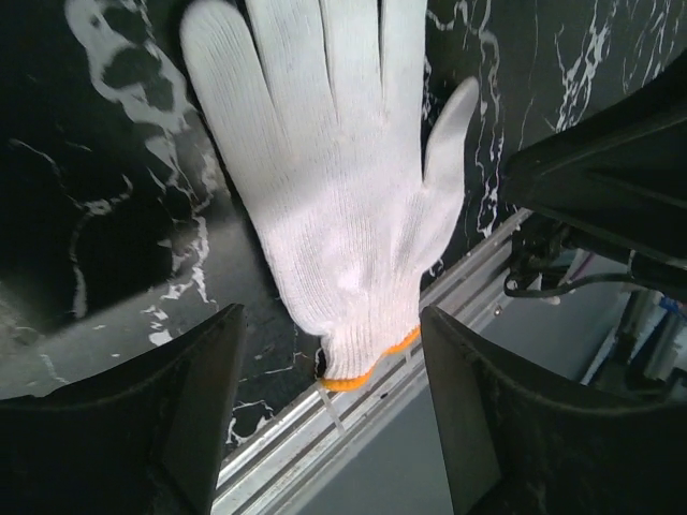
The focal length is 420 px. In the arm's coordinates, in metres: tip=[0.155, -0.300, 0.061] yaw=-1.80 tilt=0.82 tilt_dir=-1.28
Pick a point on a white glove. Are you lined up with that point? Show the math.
White glove: pixel (313, 118)
Going straight down, the gripper lands at: (255, 263)
Error right in the picture: about 0.029 m
Error up in the picture: about 0.057 m
Picture right, in the arm's axes = (cos(yaw), sin(yaw)) = (cos(-1.80), sin(-1.80)) = (-0.227, -0.974)
Picture up, in the arm's axes = (-sin(yaw), cos(yaw)) = (0.974, -0.227)
Move = error right * picture right + error up * picture up = 0.029 * (-0.227, -0.974) + 0.057 * (0.974, -0.227) = (0.049, -0.041) m
Target = tip + move = (0.155, -0.300) + (0.049, -0.041) = (0.204, -0.341) m
Length of the move = sqrt(0.049^2 + (-0.041)^2) = 0.064 m
Lined up (within 0.02 m)? 0.064 >= 0.02, so no
